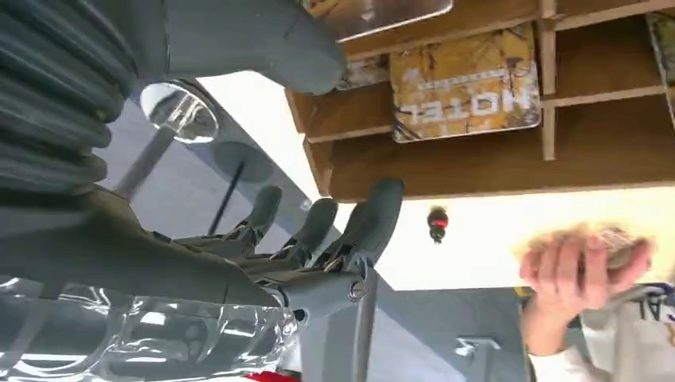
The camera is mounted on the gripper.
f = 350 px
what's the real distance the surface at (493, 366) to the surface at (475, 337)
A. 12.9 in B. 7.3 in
A. 12.9 in
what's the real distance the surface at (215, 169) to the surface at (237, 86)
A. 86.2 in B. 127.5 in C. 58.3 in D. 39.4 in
C. 58.3 in
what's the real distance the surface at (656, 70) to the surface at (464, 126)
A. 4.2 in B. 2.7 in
B. 2.7 in
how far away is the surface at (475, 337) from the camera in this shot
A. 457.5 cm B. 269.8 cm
B. 269.8 cm
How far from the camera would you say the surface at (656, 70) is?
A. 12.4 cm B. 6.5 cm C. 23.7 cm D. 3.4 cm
A. 12.4 cm
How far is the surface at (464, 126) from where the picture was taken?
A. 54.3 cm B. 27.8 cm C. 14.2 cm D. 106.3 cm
C. 14.2 cm
